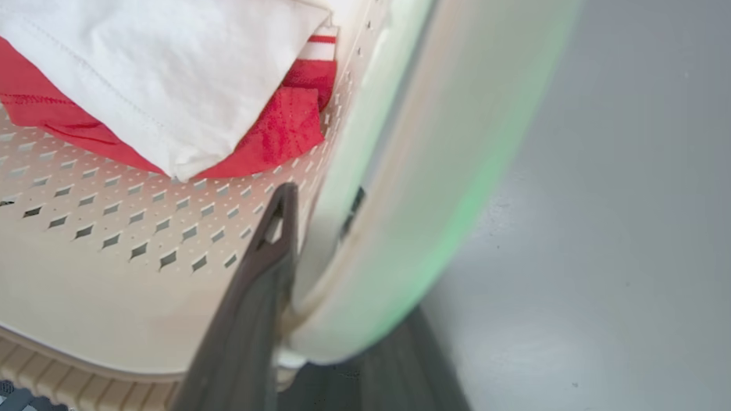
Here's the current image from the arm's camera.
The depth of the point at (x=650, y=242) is 14.4 in.
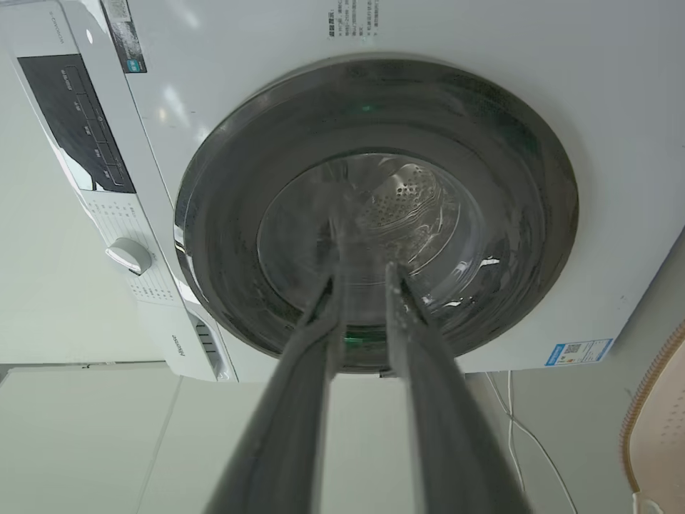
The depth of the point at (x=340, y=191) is 17.7 in.
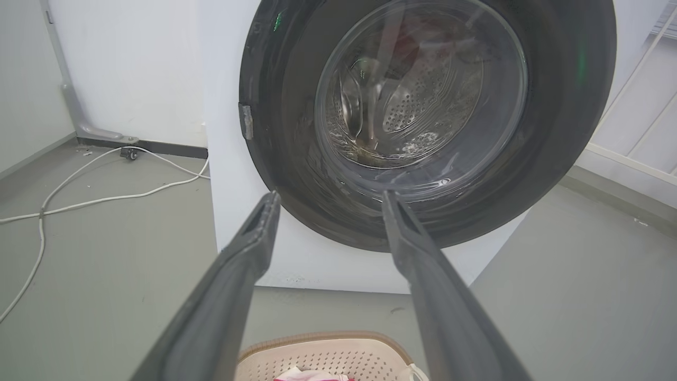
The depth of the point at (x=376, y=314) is 24.8 in.
